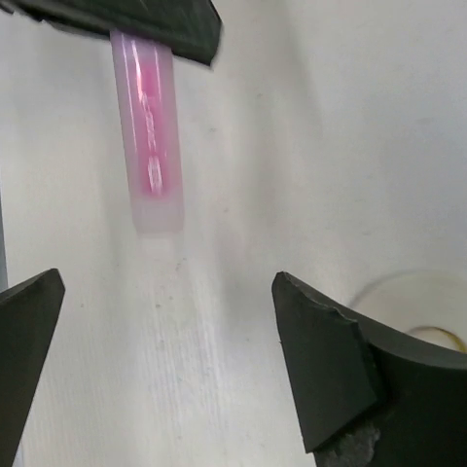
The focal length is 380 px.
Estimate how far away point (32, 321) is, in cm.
12.0
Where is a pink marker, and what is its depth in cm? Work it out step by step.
Location: (142, 62)
Edge pixels: (122, 134), (177, 127)
Size in the image = sqrt((177 - 122)^2 + (134 - 127)^2) = 55 px
Actual size ≈ 2.3 cm
Distance = focal length * actual size / size in the image = 380 * 2.3 / 55 = 15.9 cm
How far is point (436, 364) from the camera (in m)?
0.063
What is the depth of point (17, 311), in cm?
11.0
